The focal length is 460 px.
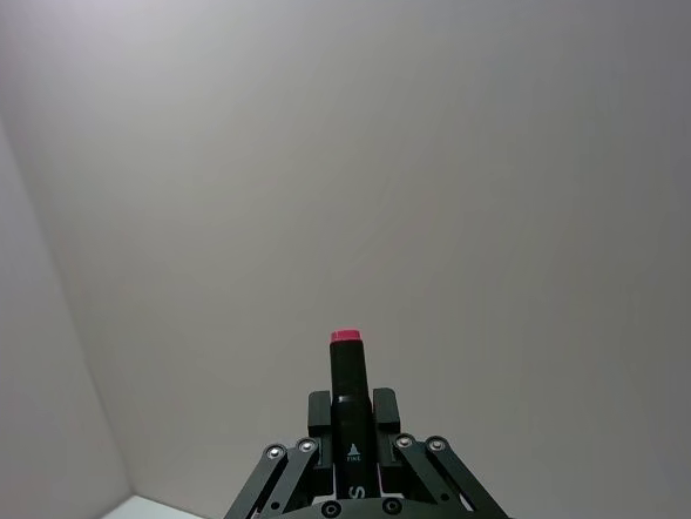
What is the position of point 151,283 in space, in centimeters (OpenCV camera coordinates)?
(-26.5, 3.3, 62.7)

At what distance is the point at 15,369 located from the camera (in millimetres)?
725

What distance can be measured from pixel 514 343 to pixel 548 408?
5.6cm

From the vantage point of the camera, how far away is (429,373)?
40.9cm

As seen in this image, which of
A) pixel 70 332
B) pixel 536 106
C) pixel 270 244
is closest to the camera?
pixel 536 106

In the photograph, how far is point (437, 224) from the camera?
0.365 m

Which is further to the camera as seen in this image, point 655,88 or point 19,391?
point 19,391

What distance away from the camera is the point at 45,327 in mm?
768

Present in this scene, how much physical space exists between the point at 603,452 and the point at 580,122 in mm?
238

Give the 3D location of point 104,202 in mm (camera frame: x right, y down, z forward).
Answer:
(-337, -80, 642)

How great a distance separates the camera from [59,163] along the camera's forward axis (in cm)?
68.6

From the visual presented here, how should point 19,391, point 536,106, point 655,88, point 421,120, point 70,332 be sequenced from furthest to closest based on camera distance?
1. point 70,332
2. point 19,391
3. point 421,120
4. point 536,106
5. point 655,88

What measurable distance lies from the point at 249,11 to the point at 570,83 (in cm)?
27.7

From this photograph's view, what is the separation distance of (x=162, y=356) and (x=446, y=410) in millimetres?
439

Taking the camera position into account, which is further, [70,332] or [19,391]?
[70,332]

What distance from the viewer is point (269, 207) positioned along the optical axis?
1.511ft

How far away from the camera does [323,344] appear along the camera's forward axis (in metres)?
0.473

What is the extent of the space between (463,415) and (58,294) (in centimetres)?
72.1

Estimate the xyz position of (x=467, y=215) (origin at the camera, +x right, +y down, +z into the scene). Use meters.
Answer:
(0.092, -0.033, 0.348)

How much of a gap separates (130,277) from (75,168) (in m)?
0.179

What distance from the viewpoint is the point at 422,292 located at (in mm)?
390

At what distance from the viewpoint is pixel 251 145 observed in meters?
0.449
